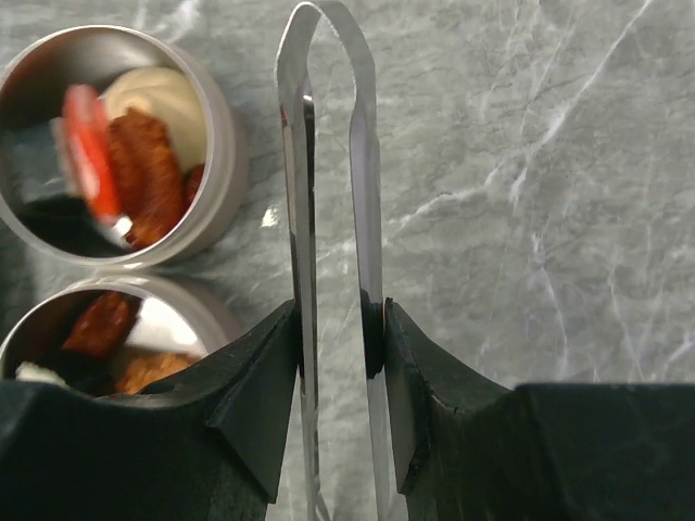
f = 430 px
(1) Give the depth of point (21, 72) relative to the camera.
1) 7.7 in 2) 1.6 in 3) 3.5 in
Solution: 1
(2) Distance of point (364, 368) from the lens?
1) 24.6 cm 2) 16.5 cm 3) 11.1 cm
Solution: 1
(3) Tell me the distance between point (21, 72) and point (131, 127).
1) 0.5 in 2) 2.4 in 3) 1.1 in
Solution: 2
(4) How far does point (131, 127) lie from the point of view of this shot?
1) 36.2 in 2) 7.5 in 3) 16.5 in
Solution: 2
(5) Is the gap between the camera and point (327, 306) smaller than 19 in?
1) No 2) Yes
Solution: 2
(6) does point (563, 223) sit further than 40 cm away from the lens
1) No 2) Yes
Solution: 1
